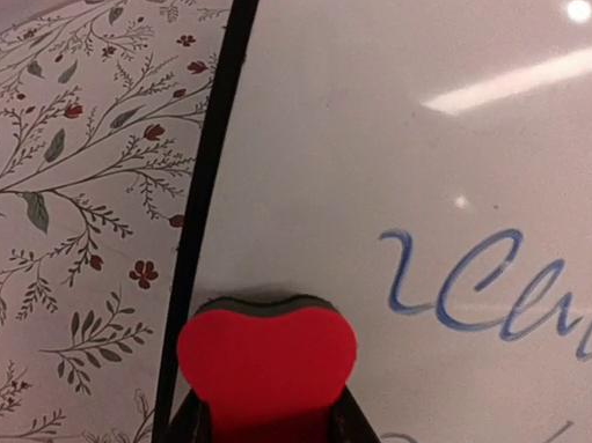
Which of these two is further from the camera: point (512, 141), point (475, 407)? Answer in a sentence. Of the pair point (512, 141) and point (475, 407), the one farther out is point (475, 407).
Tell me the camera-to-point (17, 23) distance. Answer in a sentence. Seen from the camera, point (17, 23) lies at a depth of 12.7 in.
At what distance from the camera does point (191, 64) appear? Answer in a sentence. Point (191, 64) has a depth from the camera of 11.7 in.
